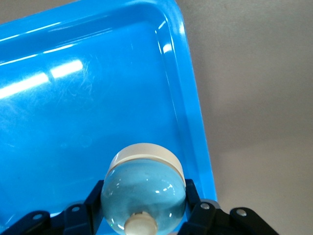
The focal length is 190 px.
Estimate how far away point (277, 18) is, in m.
0.184
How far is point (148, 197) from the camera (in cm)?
11.1
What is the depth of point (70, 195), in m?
0.251
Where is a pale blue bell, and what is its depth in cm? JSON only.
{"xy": [143, 193], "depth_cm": 11.1}
